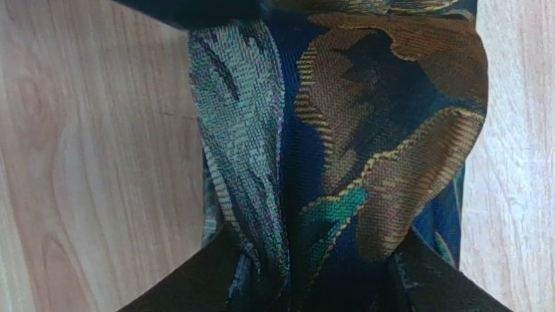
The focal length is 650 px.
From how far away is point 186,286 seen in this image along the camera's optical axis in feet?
0.306

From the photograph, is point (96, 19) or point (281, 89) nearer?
point (281, 89)

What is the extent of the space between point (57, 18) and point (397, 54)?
0.301ft

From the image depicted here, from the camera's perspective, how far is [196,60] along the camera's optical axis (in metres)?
0.110

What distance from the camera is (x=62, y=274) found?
17.7 centimetres

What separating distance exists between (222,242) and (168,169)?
0.061m

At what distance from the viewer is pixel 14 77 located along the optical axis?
16.6 cm

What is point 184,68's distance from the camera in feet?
0.534

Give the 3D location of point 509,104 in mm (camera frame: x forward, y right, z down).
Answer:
(160, 59, -13)

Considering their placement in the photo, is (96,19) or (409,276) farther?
(96,19)

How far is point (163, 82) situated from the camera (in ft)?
0.538

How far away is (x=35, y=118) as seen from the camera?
6.61 inches

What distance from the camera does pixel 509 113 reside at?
16.0 cm

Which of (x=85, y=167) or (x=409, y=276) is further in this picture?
(x=85, y=167)

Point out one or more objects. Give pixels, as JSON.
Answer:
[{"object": "dark gold-and-blue paisley fabric tie", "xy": [385, 116]}]

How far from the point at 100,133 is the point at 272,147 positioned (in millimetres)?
76

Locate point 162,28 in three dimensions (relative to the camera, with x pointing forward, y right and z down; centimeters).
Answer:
(16.1, -2.8, -3.2)

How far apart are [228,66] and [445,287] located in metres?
0.049
